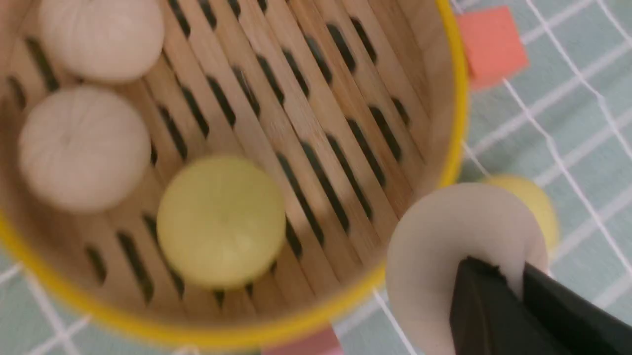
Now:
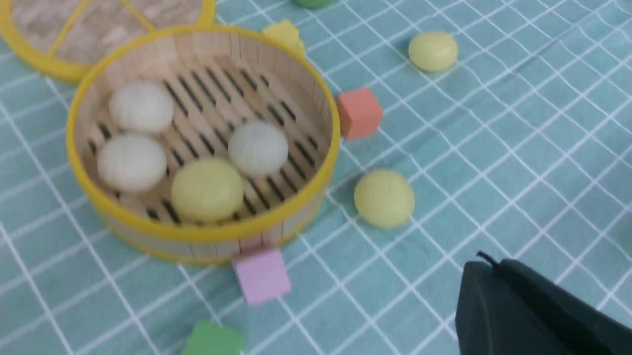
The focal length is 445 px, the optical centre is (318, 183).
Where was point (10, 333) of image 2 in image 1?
out of view
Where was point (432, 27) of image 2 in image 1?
out of view
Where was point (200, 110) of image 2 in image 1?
[212, 25]
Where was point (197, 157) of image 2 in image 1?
[206, 130]
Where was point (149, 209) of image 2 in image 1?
[121, 232]
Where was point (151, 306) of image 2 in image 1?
out of view
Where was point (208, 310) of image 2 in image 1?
out of view
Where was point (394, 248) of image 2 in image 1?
hidden
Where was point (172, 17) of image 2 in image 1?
out of view
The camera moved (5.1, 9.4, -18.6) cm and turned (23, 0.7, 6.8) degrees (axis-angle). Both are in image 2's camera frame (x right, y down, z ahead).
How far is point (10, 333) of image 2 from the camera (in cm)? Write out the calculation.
In image 1: out of view, so can't triangulate
Estimated depth ≈ 32.4 cm
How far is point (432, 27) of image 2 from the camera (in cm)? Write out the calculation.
In image 1: out of view, so can't triangulate
Estimated depth ≈ 57.8 cm
